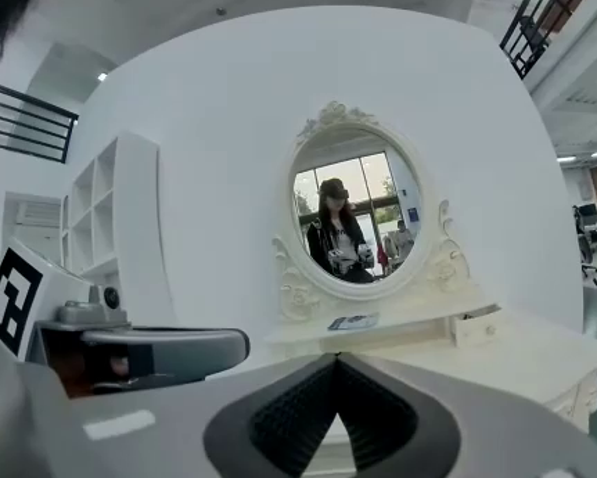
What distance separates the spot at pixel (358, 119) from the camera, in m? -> Roughly 0.668 metres.
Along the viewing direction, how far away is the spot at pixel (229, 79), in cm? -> Roughly 95.3 centimetres.
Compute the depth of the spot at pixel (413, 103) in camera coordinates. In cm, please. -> Roughly 62.2 centimetres.
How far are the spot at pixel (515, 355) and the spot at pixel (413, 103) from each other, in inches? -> Roughly 33.4 inches.
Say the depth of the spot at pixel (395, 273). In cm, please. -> Roughly 63.1 centimetres.
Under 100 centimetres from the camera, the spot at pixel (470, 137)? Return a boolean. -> True
